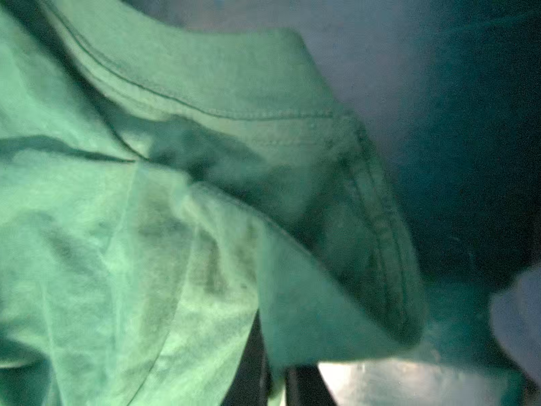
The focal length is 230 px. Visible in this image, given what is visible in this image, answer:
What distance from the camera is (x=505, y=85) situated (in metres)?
0.06

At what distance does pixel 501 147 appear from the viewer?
6.8cm

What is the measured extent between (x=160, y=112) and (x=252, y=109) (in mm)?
37

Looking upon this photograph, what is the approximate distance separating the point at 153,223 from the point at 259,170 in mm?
51

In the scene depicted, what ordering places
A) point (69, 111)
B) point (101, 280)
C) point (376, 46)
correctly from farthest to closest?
point (101, 280)
point (69, 111)
point (376, 46)

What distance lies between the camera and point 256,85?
0.265 feet

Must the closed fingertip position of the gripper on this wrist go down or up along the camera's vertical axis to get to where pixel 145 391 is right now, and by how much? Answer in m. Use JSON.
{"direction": "down", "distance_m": 0.045}

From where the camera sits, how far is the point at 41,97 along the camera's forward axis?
0.295 ft

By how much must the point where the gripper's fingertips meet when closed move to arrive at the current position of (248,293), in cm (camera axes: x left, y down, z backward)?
(0.8, -0.9, -0.2)

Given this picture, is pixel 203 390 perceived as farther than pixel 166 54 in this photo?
Yes

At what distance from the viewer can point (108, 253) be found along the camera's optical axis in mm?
107

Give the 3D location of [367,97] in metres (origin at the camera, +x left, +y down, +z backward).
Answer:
(-0.032, -0.032, -0.073)

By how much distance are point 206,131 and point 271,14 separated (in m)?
0.04

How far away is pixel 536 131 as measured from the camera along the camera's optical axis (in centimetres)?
6.6

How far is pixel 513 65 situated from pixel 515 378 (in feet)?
0.33

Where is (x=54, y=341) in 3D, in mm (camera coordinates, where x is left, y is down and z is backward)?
(118, 70, -127)

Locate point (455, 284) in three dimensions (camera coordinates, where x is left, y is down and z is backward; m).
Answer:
(-0.065, 0.027, -0.082)

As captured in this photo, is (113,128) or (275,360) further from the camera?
(113,128)

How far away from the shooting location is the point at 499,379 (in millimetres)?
87

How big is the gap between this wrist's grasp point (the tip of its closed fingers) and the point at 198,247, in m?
0.04

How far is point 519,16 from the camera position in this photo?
0.06 m

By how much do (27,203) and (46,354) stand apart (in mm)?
87

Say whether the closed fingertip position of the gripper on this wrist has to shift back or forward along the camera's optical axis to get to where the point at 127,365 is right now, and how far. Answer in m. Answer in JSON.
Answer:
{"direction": "forward", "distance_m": 0.020}

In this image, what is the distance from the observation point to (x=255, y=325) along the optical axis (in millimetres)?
81

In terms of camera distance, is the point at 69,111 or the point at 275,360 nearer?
the point at 275,360

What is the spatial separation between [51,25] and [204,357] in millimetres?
148

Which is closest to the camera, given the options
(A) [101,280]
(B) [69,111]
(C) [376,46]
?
(C) [376,46]
